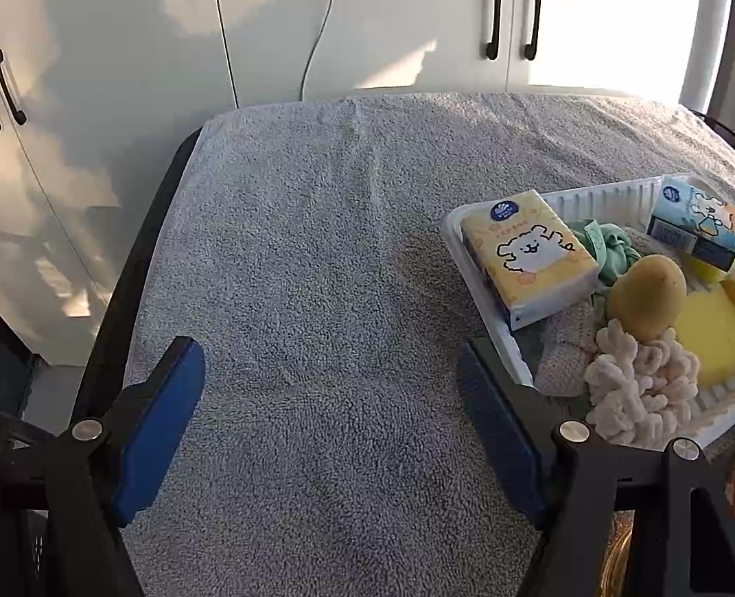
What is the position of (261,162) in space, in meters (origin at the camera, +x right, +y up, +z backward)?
(-0.095, 0.121, -0.359)

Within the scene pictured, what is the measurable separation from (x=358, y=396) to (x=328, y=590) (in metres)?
0.098

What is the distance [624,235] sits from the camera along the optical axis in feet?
0.751

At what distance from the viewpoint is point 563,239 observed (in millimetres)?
203

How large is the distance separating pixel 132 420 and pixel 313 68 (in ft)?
1.703

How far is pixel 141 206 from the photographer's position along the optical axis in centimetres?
61.2

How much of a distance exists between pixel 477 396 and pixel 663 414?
0.435 ft

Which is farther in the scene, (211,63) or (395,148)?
(211,63)

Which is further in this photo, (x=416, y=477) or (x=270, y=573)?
(x=416, y=477)

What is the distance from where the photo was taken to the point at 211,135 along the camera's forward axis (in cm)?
40.0

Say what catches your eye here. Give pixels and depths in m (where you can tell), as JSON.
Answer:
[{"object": "flat yellow sponge", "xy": [713, 339]}, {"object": "yellow tissue pack", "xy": [528, 256], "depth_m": 0.204}, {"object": "white knotted rope", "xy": [644, 387]}, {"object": "green cloth", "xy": [610, 243], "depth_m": 0.225}, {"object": "blue tissue pack", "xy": [696, 222]}, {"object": "grey towel", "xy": [318, 277], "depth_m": 0.268}]

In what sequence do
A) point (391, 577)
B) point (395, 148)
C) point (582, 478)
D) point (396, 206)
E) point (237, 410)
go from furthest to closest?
point (395, 148) → point (396, 206) → point (237, 410) → point (391, 577) → point (582, 478)

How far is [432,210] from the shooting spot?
0.309m

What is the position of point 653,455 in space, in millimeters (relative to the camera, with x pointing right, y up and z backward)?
(62, -36, -72)

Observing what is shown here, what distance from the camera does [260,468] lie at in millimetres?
187

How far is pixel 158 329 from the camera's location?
238mm

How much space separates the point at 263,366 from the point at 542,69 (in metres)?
0.558

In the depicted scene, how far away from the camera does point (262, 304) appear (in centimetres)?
25.3
